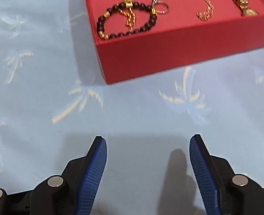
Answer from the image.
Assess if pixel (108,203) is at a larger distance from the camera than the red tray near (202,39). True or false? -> false
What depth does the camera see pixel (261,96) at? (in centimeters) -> roughly 16.0 cm
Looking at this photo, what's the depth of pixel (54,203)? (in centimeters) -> roughly 7.0 cm
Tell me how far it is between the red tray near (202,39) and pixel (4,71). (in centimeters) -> roughly 20.0 cm
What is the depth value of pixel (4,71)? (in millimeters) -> roughly 199 mm
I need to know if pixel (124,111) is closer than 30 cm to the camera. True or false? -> true
